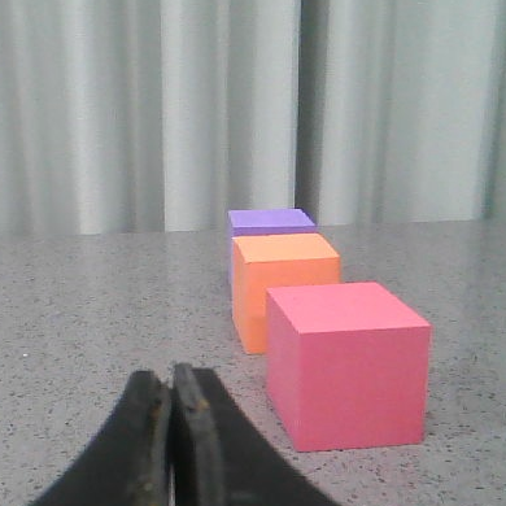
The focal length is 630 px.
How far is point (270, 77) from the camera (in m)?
0.681
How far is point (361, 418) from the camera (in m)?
0.294
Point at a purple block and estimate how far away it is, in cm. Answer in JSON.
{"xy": [244, 221], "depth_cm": 49.2}
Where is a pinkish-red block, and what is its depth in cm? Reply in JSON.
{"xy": [348, 348], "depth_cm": 28.3}
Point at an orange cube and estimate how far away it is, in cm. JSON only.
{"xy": [291, 260], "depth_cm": 38.3}
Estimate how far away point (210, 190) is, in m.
0.724
